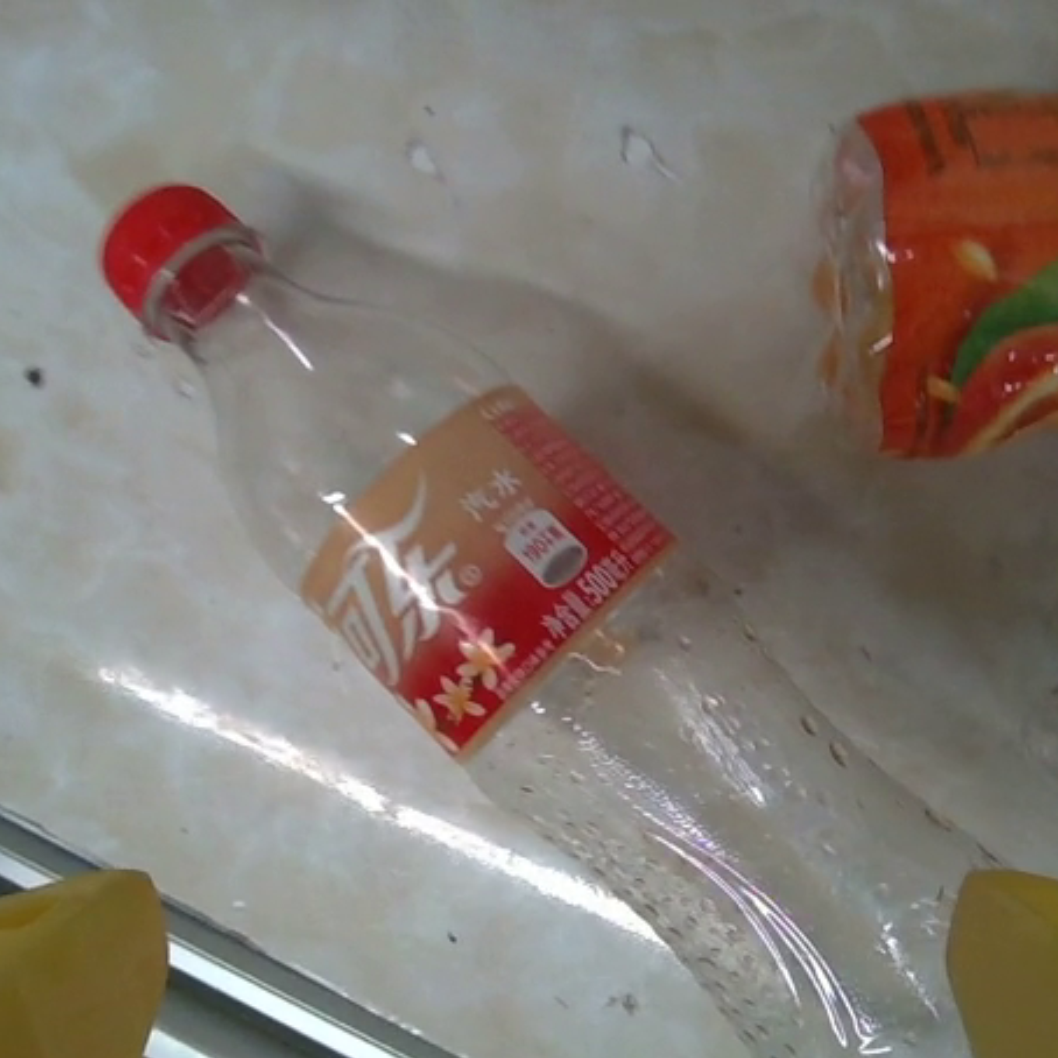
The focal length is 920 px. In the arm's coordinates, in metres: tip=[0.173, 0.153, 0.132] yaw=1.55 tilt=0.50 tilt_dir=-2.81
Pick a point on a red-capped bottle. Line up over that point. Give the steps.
Red-capped bottle: pixel (509, 583)
Going straight down, the gripper lands at: (626, 776)
Error right in the image: about -0.019 m
Error up in the image: about 0.034 m
Image right, in the arm's axes = (cos(yaw), sin(yaw)) = (cos(1.55), sin(1.55)) = (0.021, 1.000)
Image up, in the arm's axes = (-sin(yaw), cos(yaw)) = (-1.000, 0.021)
Move = error right * image right + error up * image up = -0.019 * (0.021, 1.000) + 0.034 * (-1.000, 0.021) = (-0.034, -0.018) m
New position = tip + move = (0.173, 0.153) + (-0.034, -0.018) = (0.139, 0.135) m
Length of the move = sqrt((-0.034)^2 + (-0.018)^2) = 0.038 m
Already lined up (within 0.02 m)? 0.038 >= 0.02, so no
